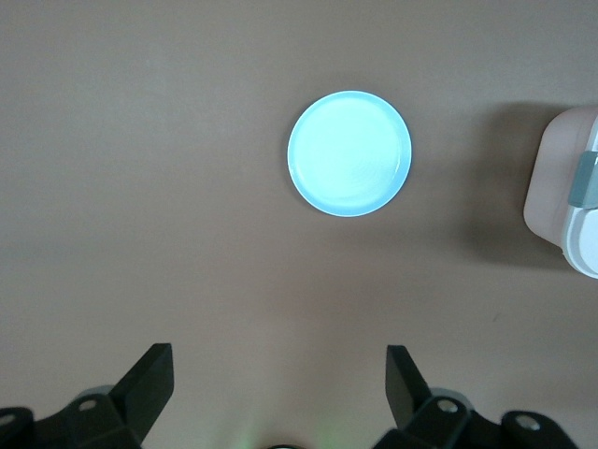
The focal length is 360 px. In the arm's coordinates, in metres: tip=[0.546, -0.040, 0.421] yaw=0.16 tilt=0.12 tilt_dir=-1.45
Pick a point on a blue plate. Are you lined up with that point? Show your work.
Blue plate: pixel (349, 142)
Where the gripper would land: (296, 211)
Offset right in the image ≈ 0.084 m
Offset up in the image ≈ 0.107 m
Image right, in the arm's axes = (cos(yaw), sin(yaw)) = (cos(0.16), sin(0.16)) = (0.987, 0.159)
Image up, in the arm's axes = (-sin(yaw), cos(yaw)) = (-0.159, 0.987)
Move = offset right × image right + offset up × image up = 0.084 × (0.987, 0.159) + 0.107 × (-0.159, 0.987) = (0.066, 0.119) m
Target = tip + move = (0.546, -0.040) + (0.066, 0.119) = (0.612, 0.079) m
Distance to move = √(0.066² + 0.119²) = 0.136 m
Lined up (within 0.02 m)? 0.136 ≥ 0.02, so no
